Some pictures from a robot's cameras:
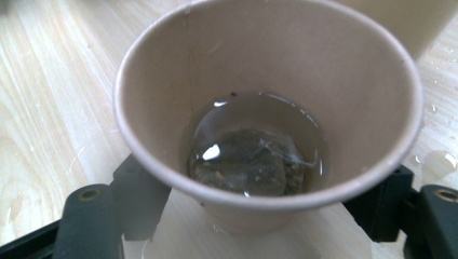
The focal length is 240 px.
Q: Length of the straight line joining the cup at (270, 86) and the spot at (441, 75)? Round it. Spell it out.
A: Fifteen centimetres.
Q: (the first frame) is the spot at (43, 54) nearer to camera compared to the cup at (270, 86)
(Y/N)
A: N.
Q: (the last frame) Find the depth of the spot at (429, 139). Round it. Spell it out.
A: Fourteen centimetres.
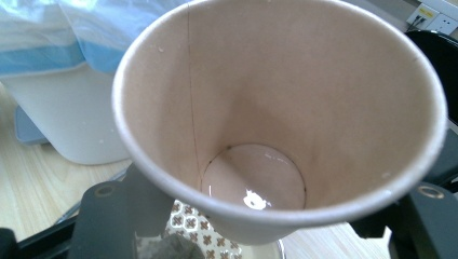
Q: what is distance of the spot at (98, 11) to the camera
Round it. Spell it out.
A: Fifteen centimetres.
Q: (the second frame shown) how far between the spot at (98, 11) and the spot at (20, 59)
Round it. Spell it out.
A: Six centimetres.
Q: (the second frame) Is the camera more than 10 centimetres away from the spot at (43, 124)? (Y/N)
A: Y.
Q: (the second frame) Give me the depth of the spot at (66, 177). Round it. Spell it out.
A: Twenty-nine centimetres.
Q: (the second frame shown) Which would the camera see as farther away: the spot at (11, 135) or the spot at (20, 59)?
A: The spot at (11, 135).
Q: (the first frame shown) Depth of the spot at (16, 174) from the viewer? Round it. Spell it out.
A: Fourteen centimetres.
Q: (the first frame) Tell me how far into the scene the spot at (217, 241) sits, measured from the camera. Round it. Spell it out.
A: Eleven centimetres.
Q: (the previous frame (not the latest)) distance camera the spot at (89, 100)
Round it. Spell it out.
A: Seventeen centimetres.
